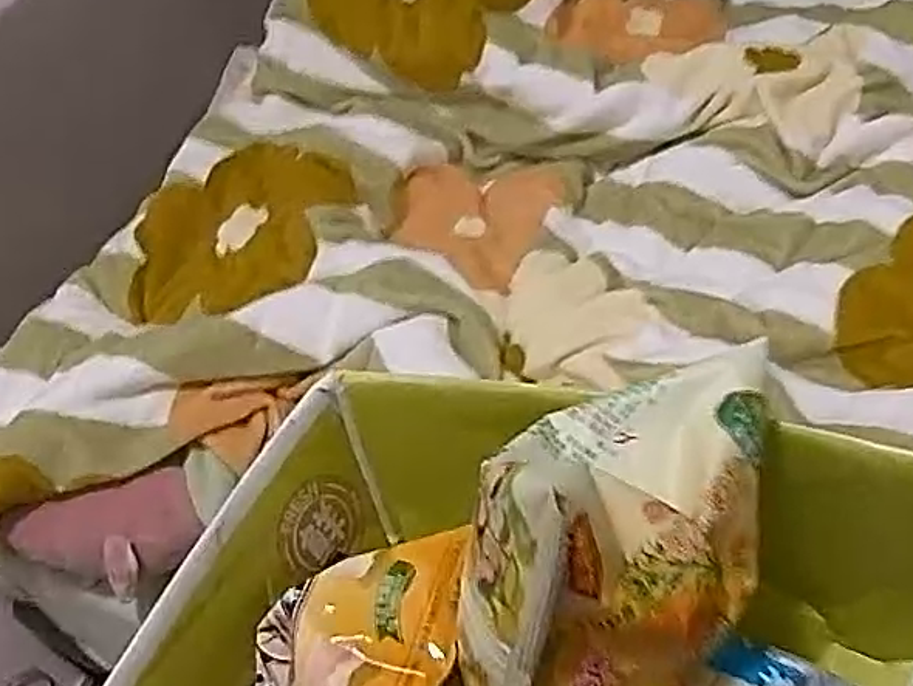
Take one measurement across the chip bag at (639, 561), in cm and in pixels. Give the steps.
Actual size ≈ 8.1 cm
Opposite edges: (471, 549), (755, 570)
Size in the image = √((755 − 471)² + (570 − 549)²) = 285 px
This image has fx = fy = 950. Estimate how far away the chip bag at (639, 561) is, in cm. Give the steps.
Distance from the camera = focal length × actual size ÷ size in the image = 950 × 8.1 ÷ 285 = 27.0 cm
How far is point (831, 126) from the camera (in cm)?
87.2
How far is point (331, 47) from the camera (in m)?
1.050
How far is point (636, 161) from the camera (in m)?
0.953
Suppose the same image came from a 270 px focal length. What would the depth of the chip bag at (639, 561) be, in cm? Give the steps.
Distance from the camera = focal length × actual size ÷ size in the image = 270 × 8.1 ÷ 285 = 7.7 cm
